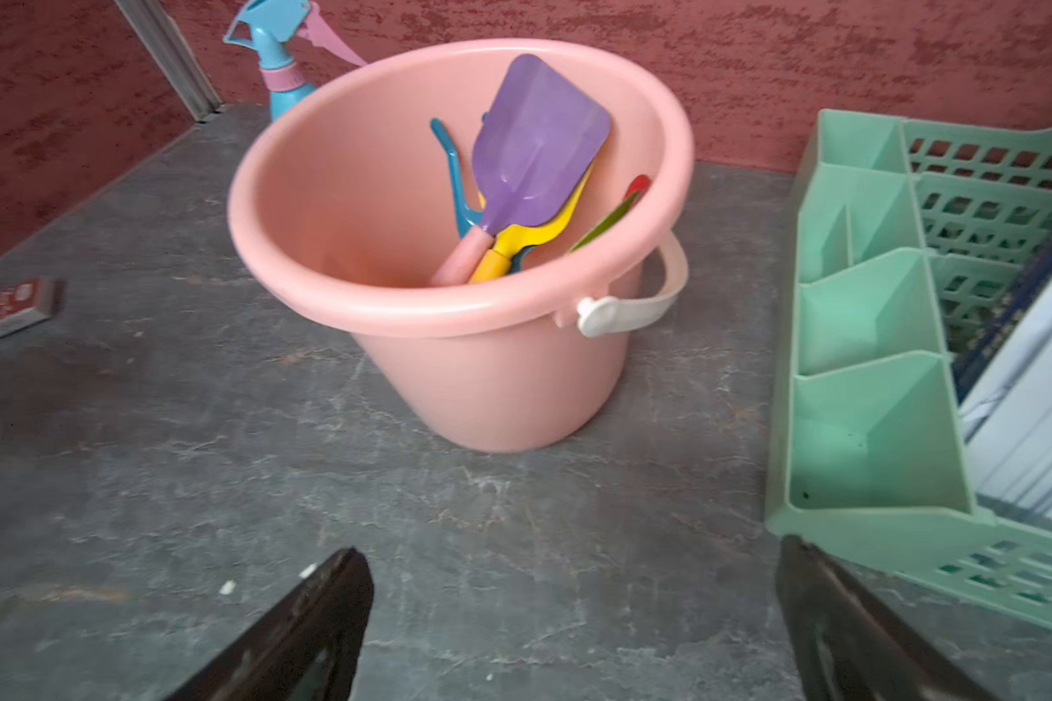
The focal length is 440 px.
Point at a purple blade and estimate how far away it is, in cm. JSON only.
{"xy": [548, 128], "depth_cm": 27.4}
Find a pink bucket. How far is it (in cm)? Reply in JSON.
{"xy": [500, 356], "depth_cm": 19.1}
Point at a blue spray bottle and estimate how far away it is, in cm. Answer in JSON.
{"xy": [283, 16], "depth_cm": 33.9}
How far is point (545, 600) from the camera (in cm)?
25.5
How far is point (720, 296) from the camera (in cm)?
38.6
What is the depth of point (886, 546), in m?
0.229
